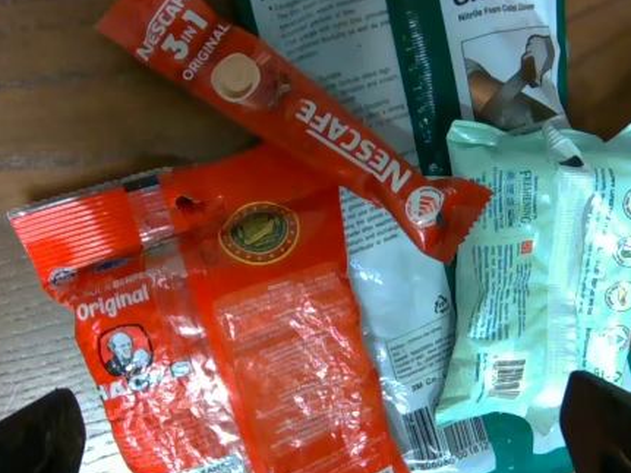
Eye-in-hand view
What horizontal-and-vertical displacement aligns the gripper with the red packet near <160, 22>? [centimeters] 5.3cm left; 7.4cm up
Determine how far the end effector tips are from the pale teal wipes pack. [centimeters] 13.5cm
How far forward must the end effector still travel before its fingertips draw level with the red packet near <160, 22>? [centimeters] 11.2cm
